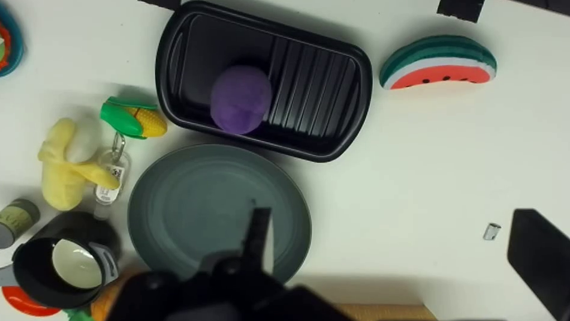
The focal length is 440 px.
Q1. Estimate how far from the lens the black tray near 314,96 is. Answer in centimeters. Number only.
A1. 54.6

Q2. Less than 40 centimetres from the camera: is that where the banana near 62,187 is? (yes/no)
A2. no

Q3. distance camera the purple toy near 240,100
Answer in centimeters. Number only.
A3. 50.3

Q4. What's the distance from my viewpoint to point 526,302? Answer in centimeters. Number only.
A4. 66.0

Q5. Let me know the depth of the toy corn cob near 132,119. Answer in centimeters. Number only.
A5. 54.4

